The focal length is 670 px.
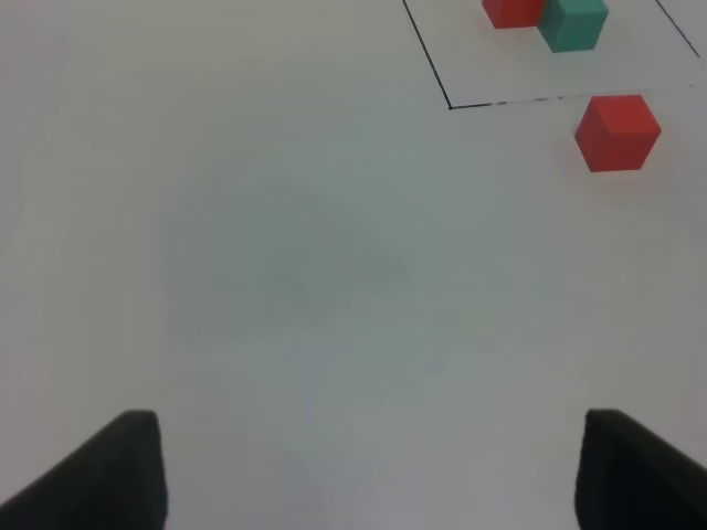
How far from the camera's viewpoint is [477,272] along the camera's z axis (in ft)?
1.447

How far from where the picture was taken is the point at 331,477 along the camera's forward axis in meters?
0.357

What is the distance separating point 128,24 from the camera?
0.588m

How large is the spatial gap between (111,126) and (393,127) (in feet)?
0.705

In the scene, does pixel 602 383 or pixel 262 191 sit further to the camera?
pixel 262 191

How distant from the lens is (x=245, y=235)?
0.453m

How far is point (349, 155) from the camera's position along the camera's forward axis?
503 millimetres

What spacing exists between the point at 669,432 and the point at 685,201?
0.602 ft

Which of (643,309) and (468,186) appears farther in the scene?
(468,186)

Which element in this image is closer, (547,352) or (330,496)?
(330,496)

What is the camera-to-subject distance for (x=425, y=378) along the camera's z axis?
0.394 meters

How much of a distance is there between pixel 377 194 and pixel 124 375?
20.8 centimetres

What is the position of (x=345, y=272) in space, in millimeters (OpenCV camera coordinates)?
(-5, 7, 438)

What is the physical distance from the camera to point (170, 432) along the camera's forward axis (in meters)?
0.369

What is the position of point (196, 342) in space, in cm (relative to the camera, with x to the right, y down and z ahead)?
(-9.3, 4.9, 40.3)

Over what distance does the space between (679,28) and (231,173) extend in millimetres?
428

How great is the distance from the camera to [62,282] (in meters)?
0.426
